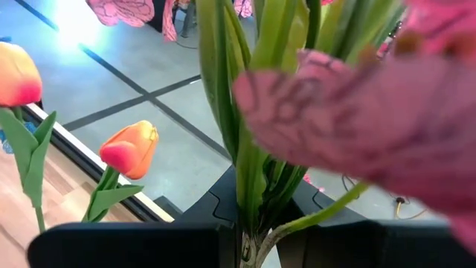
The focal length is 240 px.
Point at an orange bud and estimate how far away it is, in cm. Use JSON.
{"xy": [126, 152], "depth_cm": 16.9}
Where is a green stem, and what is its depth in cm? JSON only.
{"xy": [308, 220], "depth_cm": 6.2}
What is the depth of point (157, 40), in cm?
285.1
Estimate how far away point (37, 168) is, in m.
0.211
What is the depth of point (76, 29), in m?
2.431
